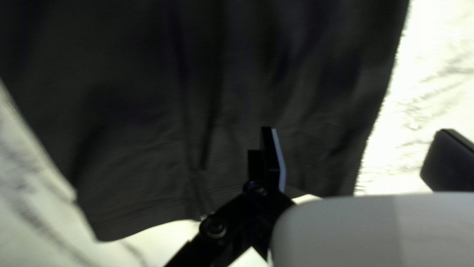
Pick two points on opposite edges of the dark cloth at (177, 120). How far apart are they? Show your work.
True span ≈ 23.3 cm
Edge pixels: (26, 120), (374, 120)
Span in the image = 374 - 26 = 348 px
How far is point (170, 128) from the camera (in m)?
0.179
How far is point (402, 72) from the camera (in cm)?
18.5
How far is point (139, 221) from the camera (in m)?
0.216
